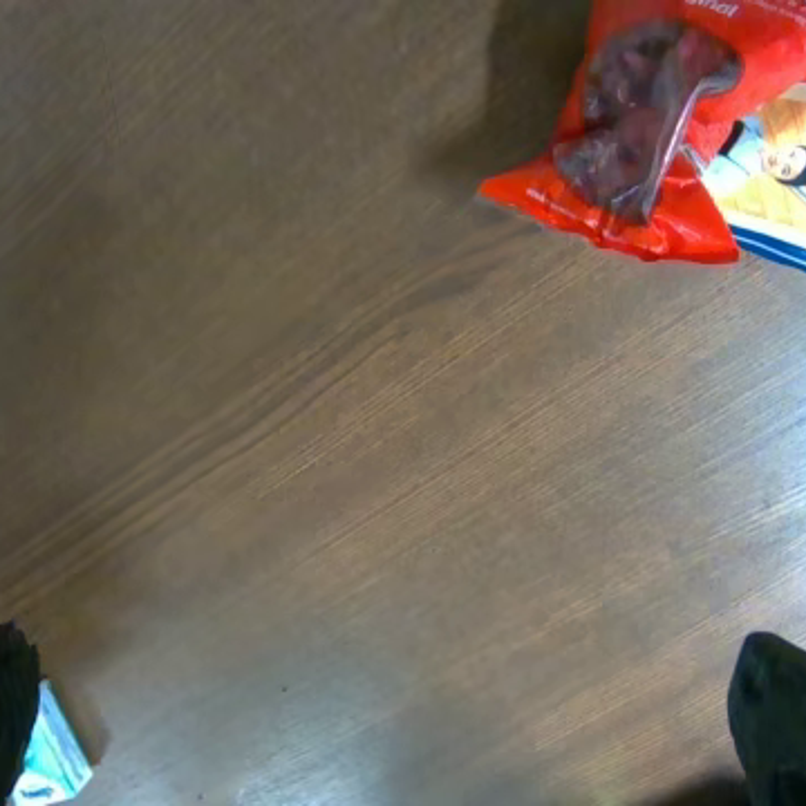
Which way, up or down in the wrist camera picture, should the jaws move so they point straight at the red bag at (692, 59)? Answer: up
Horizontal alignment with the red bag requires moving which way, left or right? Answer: right
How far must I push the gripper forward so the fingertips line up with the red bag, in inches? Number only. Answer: 8.6
